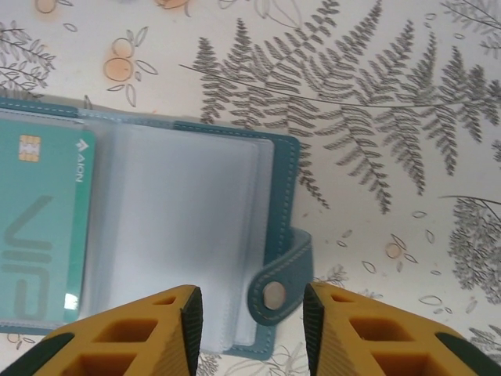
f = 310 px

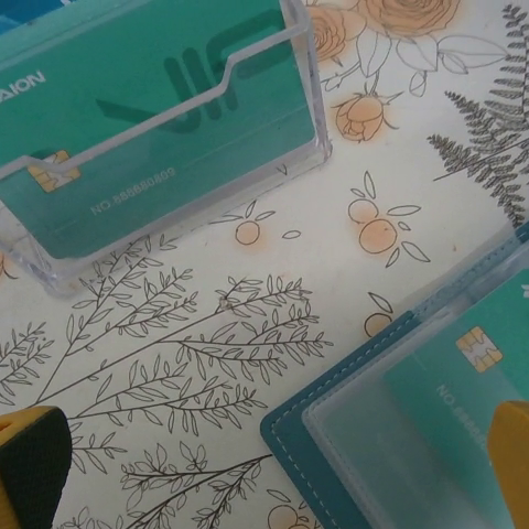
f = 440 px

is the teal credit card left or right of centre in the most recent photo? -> right
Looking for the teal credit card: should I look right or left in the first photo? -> left
